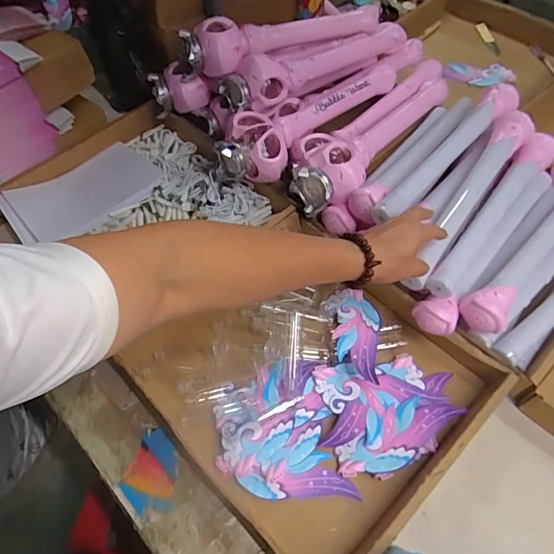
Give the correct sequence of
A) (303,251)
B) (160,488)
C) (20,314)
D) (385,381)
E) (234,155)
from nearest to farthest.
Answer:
(20,314) → (303,251) → (160,488) → (385,381) → (234,155)

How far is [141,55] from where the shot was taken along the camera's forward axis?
826 mm

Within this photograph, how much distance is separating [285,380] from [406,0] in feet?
3.436

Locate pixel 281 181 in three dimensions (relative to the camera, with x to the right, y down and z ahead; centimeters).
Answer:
(0.7, -16.2, 75.9)

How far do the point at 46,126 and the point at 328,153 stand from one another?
0.471m

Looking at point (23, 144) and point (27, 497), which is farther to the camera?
point (27, 497)

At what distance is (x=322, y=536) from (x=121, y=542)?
19.70 inches

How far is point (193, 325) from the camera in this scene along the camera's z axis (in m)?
0.631

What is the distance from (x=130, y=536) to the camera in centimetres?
80.2

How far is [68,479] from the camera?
118.4cm

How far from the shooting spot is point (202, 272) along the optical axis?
1.092 ft

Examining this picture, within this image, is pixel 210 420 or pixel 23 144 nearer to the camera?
pixel 210 420

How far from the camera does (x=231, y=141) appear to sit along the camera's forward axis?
0.687 metres

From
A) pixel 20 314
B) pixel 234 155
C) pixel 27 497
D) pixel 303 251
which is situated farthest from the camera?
pixel 27 497

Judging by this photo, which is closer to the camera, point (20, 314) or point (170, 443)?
point (20, 314)

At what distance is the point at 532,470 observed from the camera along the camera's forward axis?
55.7cm

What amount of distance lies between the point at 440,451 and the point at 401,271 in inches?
8.58

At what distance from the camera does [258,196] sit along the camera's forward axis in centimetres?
74.5

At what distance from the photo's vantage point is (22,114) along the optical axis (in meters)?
0.673

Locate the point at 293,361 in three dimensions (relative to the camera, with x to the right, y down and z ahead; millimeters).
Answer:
(23, 116, 600)

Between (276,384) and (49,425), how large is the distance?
95.5 centimetres

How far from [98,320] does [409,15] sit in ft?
3.631

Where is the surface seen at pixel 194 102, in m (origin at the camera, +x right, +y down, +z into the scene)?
(-0.151, -0.317, 0.804)
